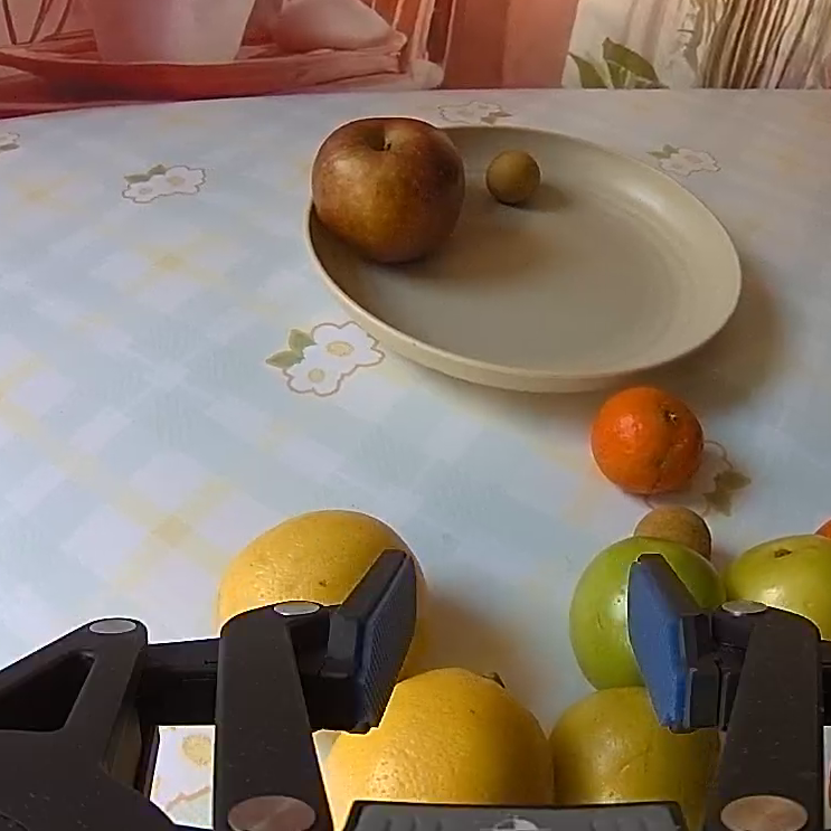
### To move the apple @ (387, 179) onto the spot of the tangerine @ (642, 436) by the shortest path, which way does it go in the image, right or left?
right

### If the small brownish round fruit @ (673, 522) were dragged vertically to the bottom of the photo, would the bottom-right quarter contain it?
yes

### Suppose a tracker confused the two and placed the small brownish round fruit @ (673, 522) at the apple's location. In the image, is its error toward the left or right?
left

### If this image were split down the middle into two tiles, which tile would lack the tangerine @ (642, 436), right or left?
left

